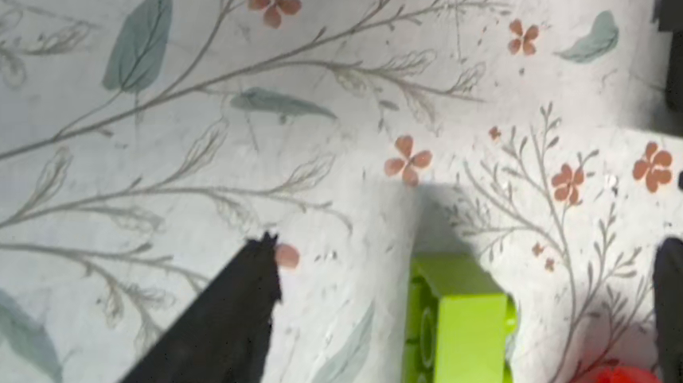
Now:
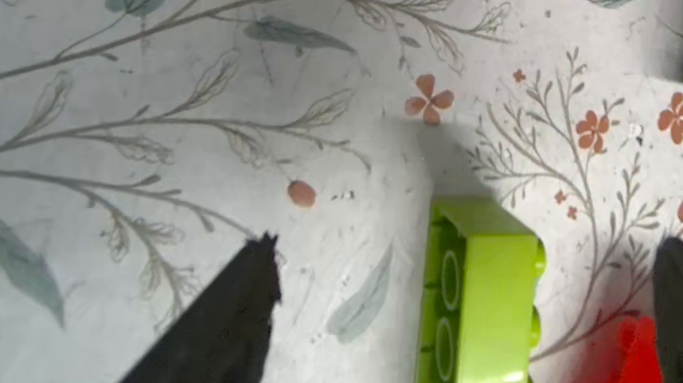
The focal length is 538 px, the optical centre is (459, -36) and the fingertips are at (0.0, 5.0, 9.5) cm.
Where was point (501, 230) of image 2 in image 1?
[473, 290]
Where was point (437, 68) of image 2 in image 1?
[415, 129]
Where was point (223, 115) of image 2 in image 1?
[211, 183]
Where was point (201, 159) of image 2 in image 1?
[191, 226]
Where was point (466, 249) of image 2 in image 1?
[439, 310]
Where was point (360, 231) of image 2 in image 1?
[342, 290]
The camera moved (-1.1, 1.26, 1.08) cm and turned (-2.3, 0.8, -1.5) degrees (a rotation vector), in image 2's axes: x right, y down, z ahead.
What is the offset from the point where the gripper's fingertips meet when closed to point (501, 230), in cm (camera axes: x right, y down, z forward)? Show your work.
In image 1: (473, 290)
Lens distortion: small
Without the rotation = (473, 290) rotated by (2.3, -0.8, 1.5) degrees = (457, 261)
Disparity in x = 457 - 501 = -44 px
Pixels from centre = 457 - 459 = -2 px
Depth = (focal length * move right - pixels from centre * move ahead) / disparity = (538 * (-1.1) - (-2) * 1.08) / (-44) = (-591.8 - (-2.16)) / (-44) = -589.64 / (-44) = 13.4 cm
Right of the camera ≈ 1.0 cm
Down from the camera ≈ 6.2 cm
From the fingertips = (right, down, depth) - fingertips = (1.0, 6.2, 13.4) - (0.0, 5.0, 9.5) = (1.0, 1.2, 3.9) cm
Between the fingers? no
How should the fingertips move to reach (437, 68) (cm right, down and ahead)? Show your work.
In image 1: (415, 129)
Lens distortion: small, but non-square pixels can throw off triangulation
Depth ≈ 16.2 cm
Right of the camera ≈ -0.7 cm
Down from the camera ≈ 2.9 cm
From the fingertips = (right, down, depth) - fingertips = (-0.7, 2.9, 16.2) - (0.0, 5.0, 9.5) = (-0.7, -2.1, 6.7) cm
Between the fingers? no
